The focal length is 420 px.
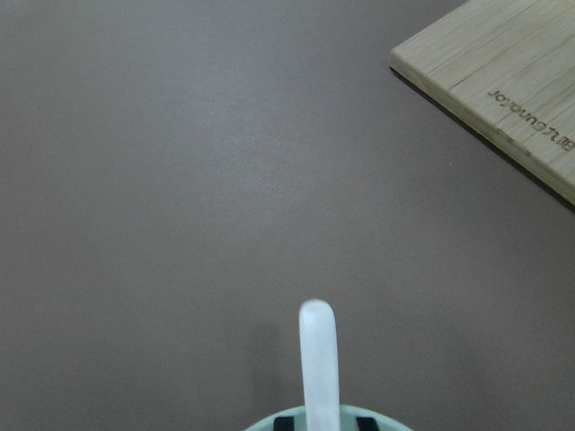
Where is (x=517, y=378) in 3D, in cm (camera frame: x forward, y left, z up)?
(23.2, -12.8, -9.2)

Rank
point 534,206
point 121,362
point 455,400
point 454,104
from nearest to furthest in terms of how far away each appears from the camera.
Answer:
point 455,400 < point 121,362 < point 534,206 < point 454,104

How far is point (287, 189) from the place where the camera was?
0.307 meters

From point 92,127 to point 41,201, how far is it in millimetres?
77

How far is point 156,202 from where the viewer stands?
0.313 m

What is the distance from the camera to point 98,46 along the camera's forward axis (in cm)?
40.9

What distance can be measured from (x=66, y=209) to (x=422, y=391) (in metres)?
0.279

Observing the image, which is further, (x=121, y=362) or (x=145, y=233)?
(x=145, y=233)

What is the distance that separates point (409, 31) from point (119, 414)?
373mm

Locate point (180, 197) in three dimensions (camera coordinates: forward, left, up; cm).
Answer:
(31.3, 8.2, 1.3)

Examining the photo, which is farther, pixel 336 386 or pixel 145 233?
pixel 145 233

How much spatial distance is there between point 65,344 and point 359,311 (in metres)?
0.190

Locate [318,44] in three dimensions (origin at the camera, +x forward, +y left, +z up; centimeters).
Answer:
(37.8, -2.7, 15.4)

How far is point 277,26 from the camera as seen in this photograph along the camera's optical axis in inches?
15.56

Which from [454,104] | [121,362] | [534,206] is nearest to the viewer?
[121,362]

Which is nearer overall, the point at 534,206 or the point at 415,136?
the point at 534,206

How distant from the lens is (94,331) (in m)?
0.269

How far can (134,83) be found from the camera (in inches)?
14.88

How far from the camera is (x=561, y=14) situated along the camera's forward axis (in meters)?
0.342

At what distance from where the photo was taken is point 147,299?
0.907 ft

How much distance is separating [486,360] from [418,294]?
0.051 metres

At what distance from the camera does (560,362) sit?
233mm

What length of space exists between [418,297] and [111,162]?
25.4 centimetres
